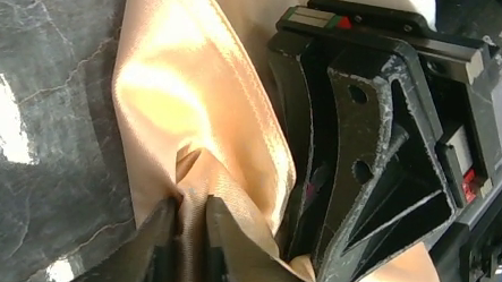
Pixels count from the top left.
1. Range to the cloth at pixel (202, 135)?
~16.3 centimeters
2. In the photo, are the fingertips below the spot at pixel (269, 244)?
no
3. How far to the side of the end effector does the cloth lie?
0.4 centimeters to the right
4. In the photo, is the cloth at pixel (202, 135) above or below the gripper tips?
above
